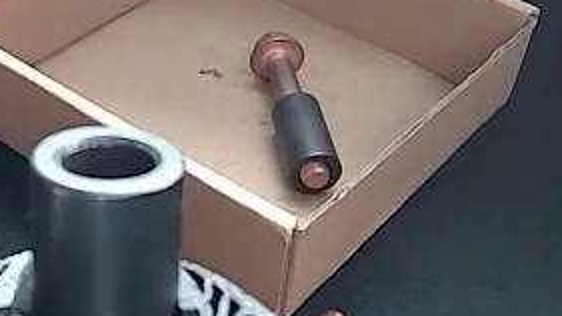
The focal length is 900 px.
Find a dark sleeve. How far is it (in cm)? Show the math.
Position in the image: (105, 209)
Edge pixels: (35, 281), (177, 281)
Apparent span = 177 − 35 = 142 px
Physical span ≈ 1.9 cm
Depth = focal length × physical span ÷ apparent span = 900 × 1.9 ÷ 142 = 12.0 cm
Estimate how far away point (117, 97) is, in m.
0.351
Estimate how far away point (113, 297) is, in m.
0.117
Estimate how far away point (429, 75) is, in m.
0.363
